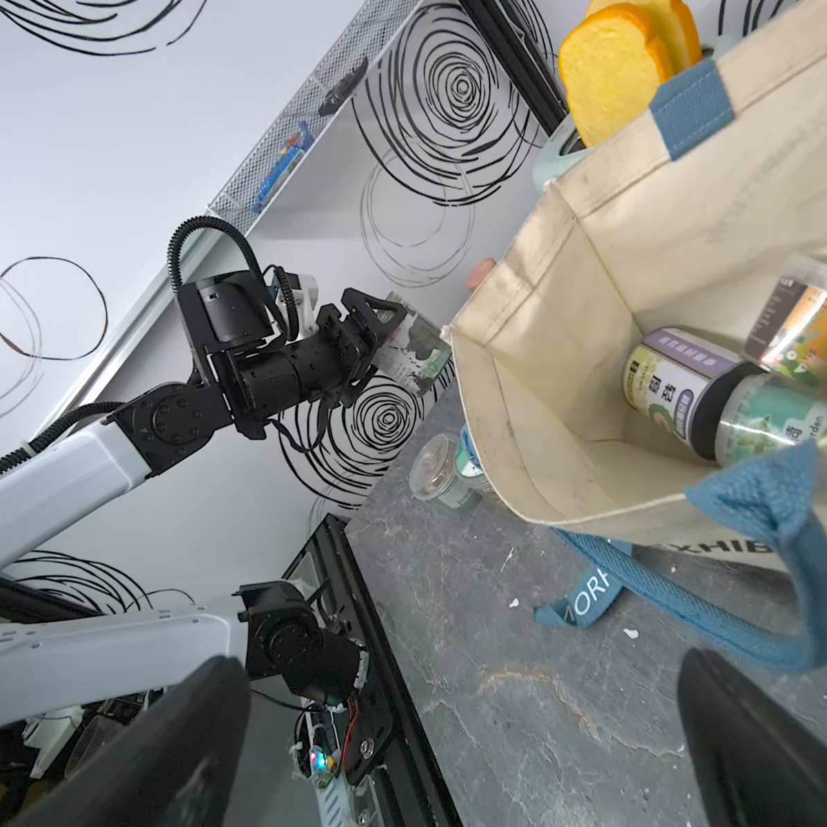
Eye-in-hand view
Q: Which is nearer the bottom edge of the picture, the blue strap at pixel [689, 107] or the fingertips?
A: The fingertips.
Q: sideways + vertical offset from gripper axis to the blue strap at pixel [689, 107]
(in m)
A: right 0.130, up 0.116
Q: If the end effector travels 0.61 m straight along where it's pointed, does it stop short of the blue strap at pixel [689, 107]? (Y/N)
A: N.
